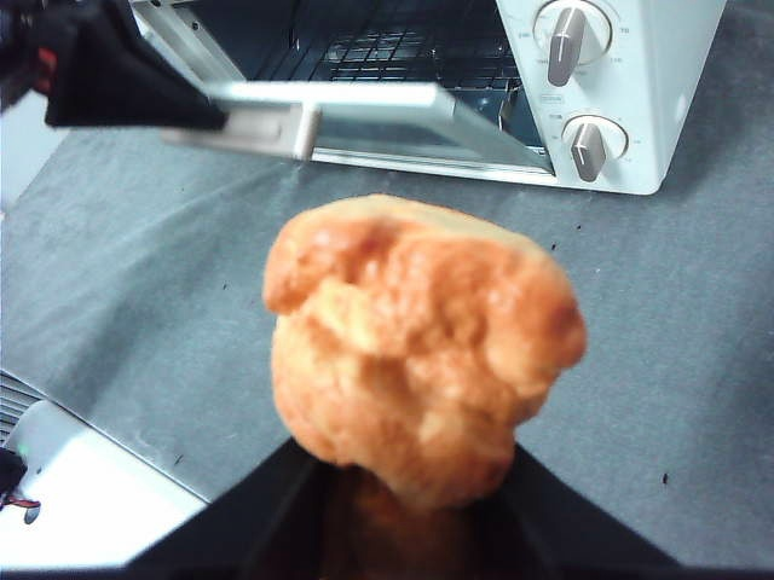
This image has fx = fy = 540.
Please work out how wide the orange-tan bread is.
1.8 inches

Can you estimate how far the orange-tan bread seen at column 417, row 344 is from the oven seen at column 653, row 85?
10.1 inches

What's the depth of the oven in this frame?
10.7 inches

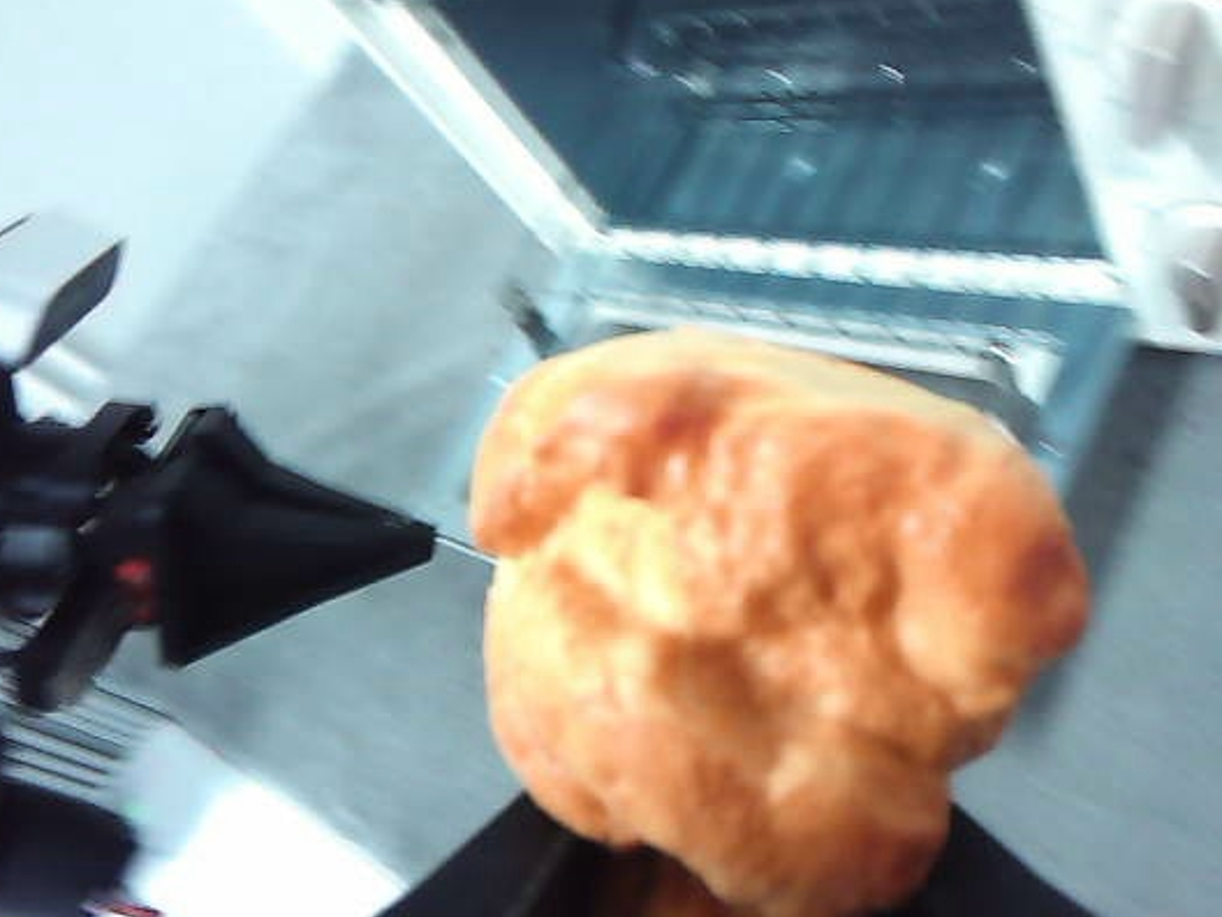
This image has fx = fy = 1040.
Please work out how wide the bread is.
1.8 inches

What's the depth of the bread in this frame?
3.0 inches

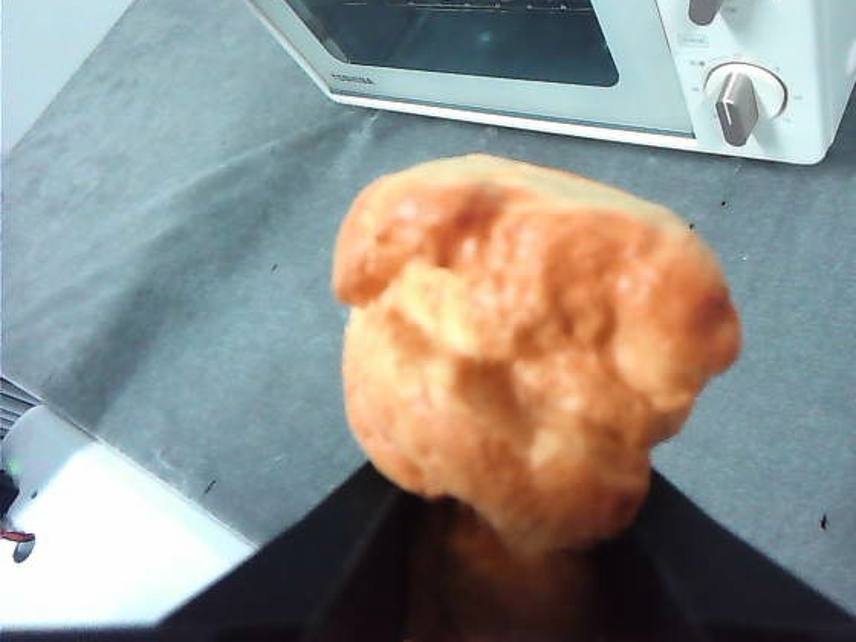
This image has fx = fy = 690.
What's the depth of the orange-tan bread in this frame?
3.1 inches

